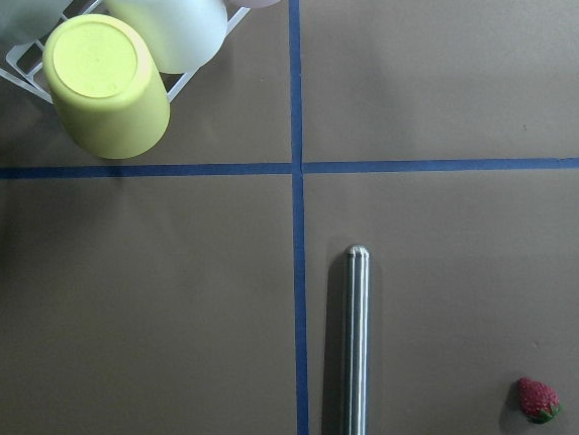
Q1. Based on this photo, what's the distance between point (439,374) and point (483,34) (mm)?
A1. It's about 304 millimetres.

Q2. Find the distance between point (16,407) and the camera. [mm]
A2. The depth is 403 millimetres.

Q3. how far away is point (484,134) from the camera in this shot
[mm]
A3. 413 millimetres.

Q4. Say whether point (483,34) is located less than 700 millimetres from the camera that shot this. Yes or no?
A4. yes

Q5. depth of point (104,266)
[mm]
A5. The depth is 408 millimetres.

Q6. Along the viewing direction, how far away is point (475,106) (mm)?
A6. Its depth is about 414 millimetres.

